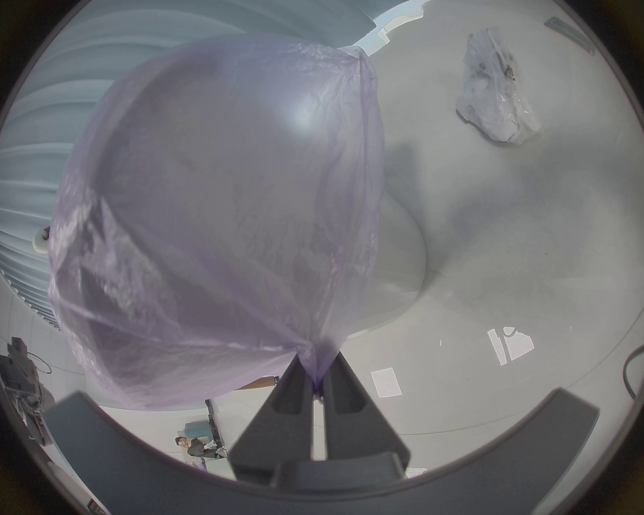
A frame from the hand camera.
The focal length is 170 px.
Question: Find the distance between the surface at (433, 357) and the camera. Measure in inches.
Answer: Maybe 6.0 inches.

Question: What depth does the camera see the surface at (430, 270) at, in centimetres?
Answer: Roughly 17.5 centimetres from the viewpoint.

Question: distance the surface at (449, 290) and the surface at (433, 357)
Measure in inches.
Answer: About 3.0 inches.

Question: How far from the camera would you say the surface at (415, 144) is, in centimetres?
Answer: It's about 19.3 centimetres away.

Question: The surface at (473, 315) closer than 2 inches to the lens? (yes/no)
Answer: No

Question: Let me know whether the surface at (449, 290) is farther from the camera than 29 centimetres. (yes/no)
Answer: No

